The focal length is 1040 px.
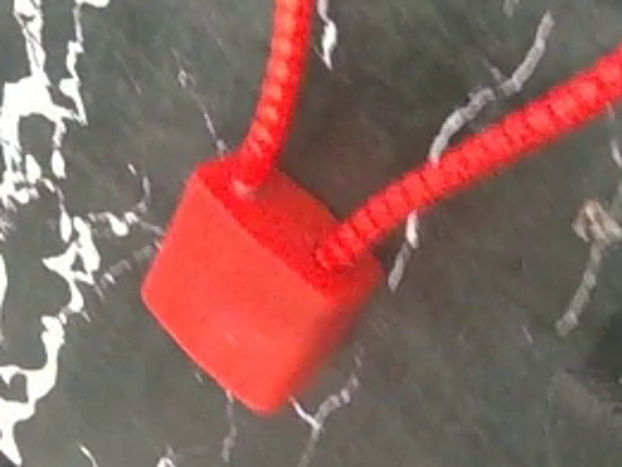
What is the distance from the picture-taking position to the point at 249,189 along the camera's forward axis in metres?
0.169

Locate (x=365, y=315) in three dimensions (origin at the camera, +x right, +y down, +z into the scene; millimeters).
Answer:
(9, 14, 181)

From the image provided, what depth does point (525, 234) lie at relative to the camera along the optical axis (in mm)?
157

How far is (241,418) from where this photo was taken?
21.1cm

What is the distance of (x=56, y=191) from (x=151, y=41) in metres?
0.048

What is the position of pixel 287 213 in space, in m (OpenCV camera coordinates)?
(-0.004, -0.003, 0.170)

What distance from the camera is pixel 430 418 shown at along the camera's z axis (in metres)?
0.182

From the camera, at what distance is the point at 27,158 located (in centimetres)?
21.7

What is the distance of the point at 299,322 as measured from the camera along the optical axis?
0.539 ft

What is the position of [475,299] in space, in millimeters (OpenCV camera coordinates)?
(26, 11, 167)

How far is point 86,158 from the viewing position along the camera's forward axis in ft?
0.677

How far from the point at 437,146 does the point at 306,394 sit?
6.2 centimetres

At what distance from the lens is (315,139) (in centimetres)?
17.2

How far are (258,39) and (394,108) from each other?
2.7 cm

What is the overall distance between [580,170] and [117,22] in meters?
0.088

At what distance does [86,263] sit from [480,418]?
0.092 metres

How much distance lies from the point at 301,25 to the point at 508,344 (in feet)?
0.197

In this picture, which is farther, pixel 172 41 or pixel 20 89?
pixel 20 89

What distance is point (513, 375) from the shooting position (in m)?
0.168
